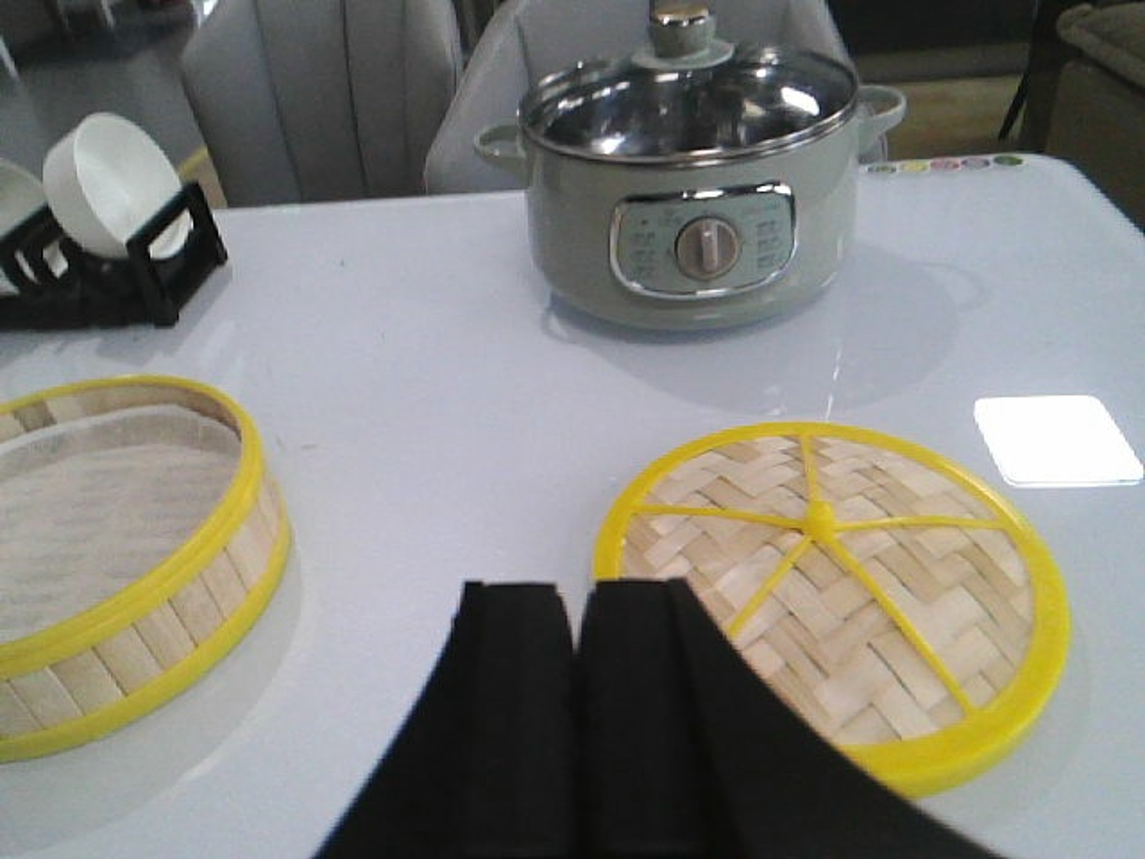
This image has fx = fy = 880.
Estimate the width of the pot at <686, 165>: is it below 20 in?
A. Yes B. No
A

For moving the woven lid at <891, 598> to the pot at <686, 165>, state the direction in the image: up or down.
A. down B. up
B

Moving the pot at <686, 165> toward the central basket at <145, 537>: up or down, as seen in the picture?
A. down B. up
A

